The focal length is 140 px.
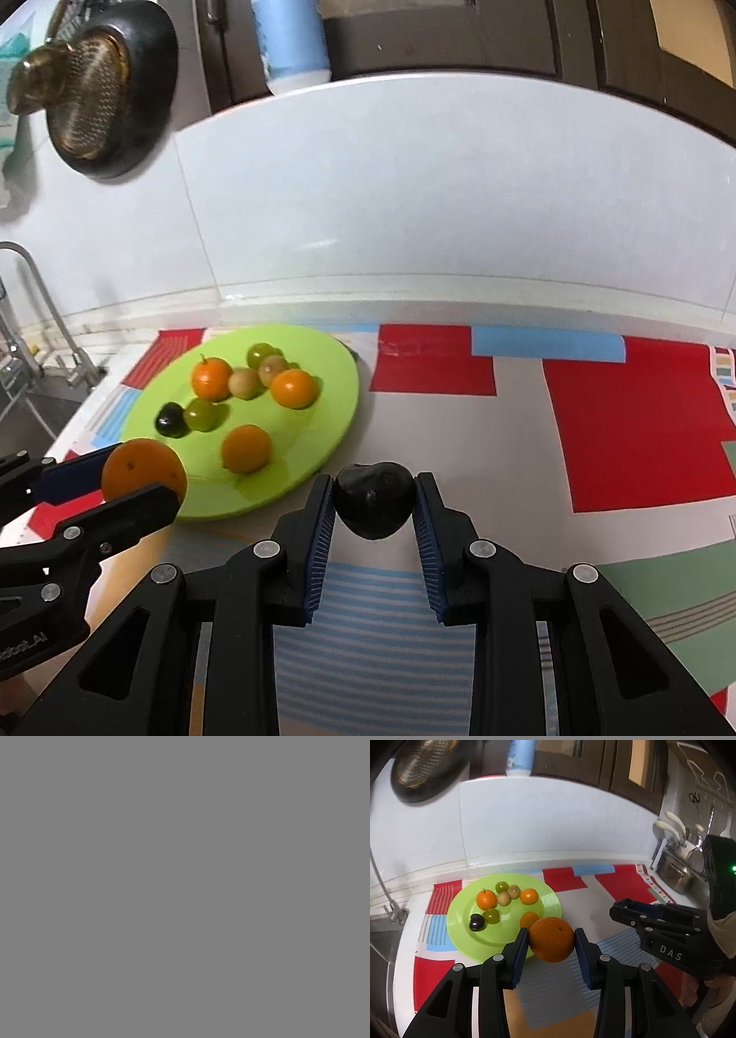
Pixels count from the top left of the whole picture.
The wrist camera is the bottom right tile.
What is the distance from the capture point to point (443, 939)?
0.19 meters

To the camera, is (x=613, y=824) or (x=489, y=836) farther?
(x=613, y=824)

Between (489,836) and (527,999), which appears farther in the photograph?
(489,836)

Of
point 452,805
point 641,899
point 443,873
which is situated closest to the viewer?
point 452,805

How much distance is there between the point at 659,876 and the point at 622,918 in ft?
1.81

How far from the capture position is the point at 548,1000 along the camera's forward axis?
152 millimetres

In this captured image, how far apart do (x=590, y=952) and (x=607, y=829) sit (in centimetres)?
39.1

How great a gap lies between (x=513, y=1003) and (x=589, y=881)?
0.34 metres

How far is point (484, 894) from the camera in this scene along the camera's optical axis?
9.41 inches

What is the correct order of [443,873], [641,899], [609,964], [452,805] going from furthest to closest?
[641,899], [443,873], [452,805], [609,964]

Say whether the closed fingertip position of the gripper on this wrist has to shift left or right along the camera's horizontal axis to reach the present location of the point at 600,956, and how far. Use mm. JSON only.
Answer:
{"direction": "right", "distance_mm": 31}

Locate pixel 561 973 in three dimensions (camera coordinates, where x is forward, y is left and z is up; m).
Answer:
(0.186, -0.015, -0.115)

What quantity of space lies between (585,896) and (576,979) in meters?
0.20

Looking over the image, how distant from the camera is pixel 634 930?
0.855 feet

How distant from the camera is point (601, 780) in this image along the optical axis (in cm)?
30.6

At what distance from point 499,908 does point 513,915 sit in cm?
3.5

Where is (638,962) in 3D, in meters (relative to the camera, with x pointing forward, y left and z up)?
(0.203, -0.160, -0.123)

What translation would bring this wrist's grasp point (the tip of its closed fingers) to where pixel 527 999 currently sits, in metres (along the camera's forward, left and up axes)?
(0.020, 0.032, -0.105)

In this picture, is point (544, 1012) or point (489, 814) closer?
point (544, 1012)

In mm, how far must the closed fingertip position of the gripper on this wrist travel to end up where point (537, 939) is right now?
27

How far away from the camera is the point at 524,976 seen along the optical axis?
17.7 cm

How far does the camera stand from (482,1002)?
0.04 m

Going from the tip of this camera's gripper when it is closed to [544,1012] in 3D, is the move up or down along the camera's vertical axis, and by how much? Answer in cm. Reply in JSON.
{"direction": "down", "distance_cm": 11.9}

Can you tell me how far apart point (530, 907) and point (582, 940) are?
7.36 inches

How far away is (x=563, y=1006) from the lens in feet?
0.48

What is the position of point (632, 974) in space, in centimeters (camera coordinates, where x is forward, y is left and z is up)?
(6.4, -4.8, -4.7)

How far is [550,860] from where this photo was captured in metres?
0.36
